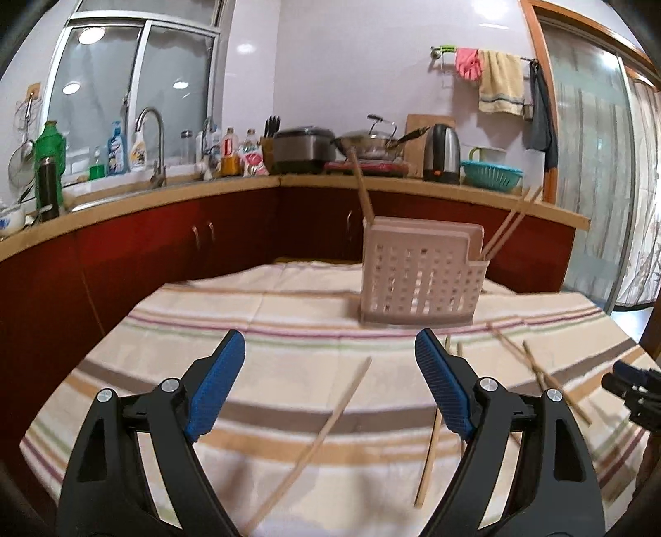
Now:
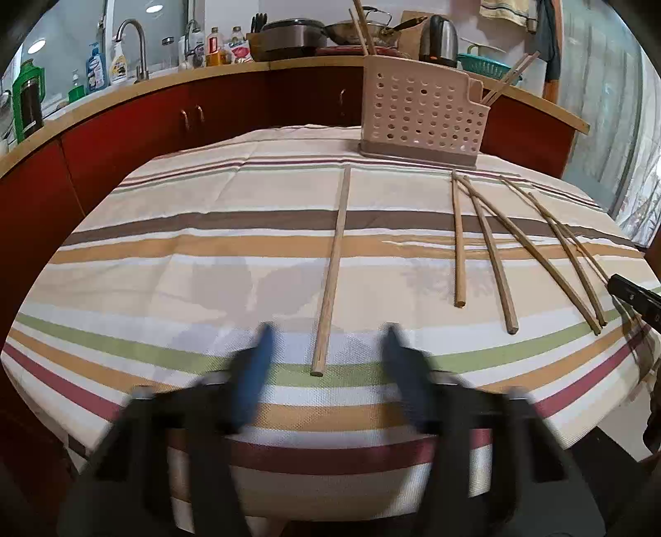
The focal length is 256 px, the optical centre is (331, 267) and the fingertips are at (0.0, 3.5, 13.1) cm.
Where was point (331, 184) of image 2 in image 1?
[326, 375]
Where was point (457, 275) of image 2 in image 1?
[423, 477]
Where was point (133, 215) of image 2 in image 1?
[145, 370]
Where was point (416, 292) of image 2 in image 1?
[382, 497]
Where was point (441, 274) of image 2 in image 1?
[408, 478]
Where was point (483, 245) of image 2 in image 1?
[456, 439]
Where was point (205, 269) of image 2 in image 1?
[211, 463]
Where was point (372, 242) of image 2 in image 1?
[352, 450]
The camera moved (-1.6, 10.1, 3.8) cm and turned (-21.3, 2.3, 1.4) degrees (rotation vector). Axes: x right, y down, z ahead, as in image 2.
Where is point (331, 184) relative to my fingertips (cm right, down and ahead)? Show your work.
Match in image 1: (326, 375)
Lens distortion: too large to triangulate
Estimated depth ≈ 25.5 cm
Right of the camera ≈ 0.1 cm
Down from the camera ≈ -8.5 cm
Offset = (right, down, depth) - fingertips = (0.1, -8.5, 25.5) - (0.0, 3.5, 13.1) = (0.1, -12.0, 12.4) cm
Is that point where the fingertips would close? no
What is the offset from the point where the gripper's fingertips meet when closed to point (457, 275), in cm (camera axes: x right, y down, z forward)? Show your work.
Match in image 1: (423, 477)
Lens distortion: too large to triangulate
Estimated depth ≈ 16.1 cm
Right of the camera ≈ 8.7 cm
Down from the camera ≈ 0.6 cm
Offset = (right, down, depth) - fingertips = (8.7, 0.6, 16.1) - (0.0, 3.5, 13.1) = (8.7, -2.9, 3.0) cm
Is that point where the fingertips would close? no
